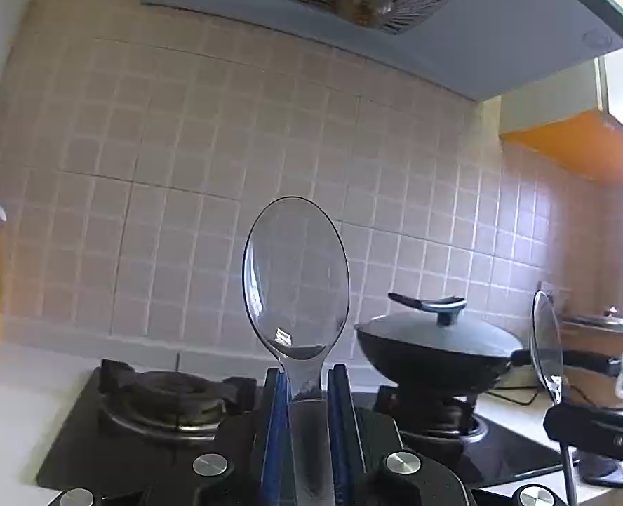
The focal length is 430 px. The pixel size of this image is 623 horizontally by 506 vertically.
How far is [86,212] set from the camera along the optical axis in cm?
76.9

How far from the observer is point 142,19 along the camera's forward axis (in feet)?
2.60

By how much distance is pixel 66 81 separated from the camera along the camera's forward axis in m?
0.75

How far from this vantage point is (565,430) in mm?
151

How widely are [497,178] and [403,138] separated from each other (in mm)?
309

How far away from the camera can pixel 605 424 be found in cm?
13.7

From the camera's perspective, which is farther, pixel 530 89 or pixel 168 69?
pixel 530 89

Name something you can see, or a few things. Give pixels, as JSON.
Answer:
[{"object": "clear-bowled spoon", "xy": [297, 279]}]

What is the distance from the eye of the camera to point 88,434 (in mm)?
423

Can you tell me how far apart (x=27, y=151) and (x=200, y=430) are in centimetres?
65.7

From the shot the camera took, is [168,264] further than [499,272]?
No

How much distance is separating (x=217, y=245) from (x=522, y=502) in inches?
32.59

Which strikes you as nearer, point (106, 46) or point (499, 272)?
point (106, 46)

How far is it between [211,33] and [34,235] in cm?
56.6

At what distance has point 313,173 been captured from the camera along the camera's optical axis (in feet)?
3.02

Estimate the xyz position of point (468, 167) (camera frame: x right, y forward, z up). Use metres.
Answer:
(0.406, 1.055, 0.225)

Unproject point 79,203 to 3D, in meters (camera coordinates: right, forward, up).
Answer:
(-0.459, 0.765, 0.102)

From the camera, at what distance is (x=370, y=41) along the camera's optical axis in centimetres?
91.9
